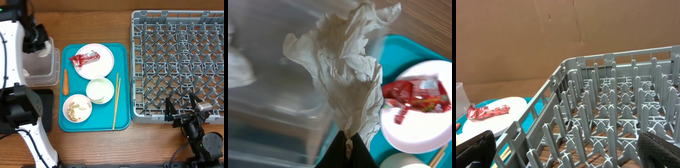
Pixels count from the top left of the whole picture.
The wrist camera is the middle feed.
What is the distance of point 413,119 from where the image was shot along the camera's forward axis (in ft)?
0.945

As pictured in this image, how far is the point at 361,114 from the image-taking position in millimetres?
85

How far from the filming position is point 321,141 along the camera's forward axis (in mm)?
286

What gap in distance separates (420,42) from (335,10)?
0.154 m

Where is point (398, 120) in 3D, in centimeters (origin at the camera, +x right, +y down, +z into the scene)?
(9.9, 6.2, 25.2)

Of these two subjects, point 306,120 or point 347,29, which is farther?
point 306,120

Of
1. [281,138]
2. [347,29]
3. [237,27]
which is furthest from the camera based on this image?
[281,138]

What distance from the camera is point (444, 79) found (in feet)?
0.879

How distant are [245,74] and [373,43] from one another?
0.200m

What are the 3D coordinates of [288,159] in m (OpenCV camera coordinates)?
(-0.097, 0.143, 0.288)

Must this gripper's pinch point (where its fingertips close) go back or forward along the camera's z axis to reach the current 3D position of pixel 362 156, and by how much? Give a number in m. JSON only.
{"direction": "back", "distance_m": 0.033}

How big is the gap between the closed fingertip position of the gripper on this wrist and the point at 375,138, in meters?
0.224

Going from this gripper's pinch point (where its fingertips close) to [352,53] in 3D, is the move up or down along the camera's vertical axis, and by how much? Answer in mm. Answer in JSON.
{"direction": "up", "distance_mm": 52}

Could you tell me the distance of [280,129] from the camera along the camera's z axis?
0.269 metres

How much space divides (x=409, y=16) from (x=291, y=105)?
24.5 centimetres

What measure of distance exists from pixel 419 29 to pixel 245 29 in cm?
26.9

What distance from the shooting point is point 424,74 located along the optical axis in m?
0.260

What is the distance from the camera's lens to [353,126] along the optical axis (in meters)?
0.084

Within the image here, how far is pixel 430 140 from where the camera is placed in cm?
30.1

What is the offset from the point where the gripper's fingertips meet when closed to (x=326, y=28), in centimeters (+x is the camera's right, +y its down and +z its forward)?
(-1.3, -7.1, 0.5)

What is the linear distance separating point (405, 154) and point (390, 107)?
0.120 m

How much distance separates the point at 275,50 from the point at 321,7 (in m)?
0.092

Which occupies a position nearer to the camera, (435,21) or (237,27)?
(237,27)

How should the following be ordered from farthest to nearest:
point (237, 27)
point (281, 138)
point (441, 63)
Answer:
point (281, 138), point (441, 63), point (237, 27)

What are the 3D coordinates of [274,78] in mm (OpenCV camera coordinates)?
(-101, -8, 242)

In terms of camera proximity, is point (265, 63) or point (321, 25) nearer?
point (321, 25)

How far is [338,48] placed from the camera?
93 mm
